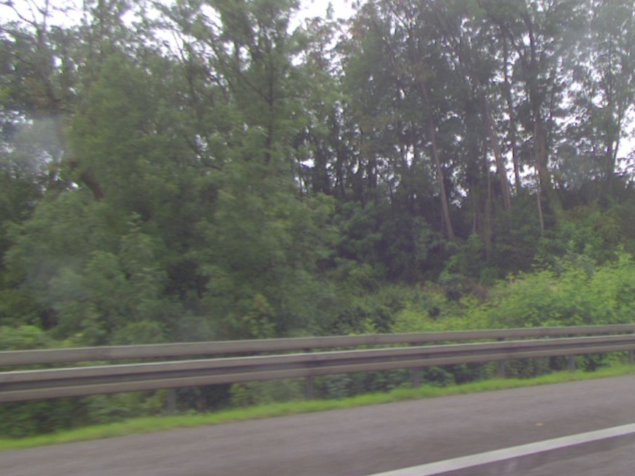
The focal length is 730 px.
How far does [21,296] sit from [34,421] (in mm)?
25821

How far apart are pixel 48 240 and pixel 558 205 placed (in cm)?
3151

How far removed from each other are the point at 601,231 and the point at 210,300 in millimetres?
29737

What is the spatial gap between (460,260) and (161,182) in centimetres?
2481

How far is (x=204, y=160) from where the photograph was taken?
2901cm

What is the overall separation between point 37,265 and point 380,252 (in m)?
29.2

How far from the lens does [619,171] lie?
47338mm

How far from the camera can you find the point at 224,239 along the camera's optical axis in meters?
21.9

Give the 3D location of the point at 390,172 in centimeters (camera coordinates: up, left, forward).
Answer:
(431, -512, 5027)

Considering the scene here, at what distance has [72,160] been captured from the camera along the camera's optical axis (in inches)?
1281

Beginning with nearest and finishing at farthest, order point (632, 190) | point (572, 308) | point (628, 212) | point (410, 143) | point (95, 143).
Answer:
point (572, 308)
point (95, 143)
point (628, 212)
point (632, 190)
point (410, 143)

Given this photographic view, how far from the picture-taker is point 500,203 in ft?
154

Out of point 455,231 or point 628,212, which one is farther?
point 455,231

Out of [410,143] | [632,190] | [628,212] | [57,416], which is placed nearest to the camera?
[57,416]

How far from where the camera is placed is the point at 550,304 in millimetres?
21563

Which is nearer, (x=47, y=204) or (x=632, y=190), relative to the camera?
(x=47, y=204)

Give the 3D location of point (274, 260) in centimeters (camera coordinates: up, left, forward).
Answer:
(-71, 130, 2412)

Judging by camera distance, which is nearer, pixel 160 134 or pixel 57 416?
pixel 57 416

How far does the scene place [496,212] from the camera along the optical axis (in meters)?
48.1

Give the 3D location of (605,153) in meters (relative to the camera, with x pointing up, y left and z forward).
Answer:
(5.28, -18.56, 45.36)

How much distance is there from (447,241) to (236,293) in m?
28.3

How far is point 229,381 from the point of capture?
9.34 m

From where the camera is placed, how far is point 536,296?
19694 millimetres
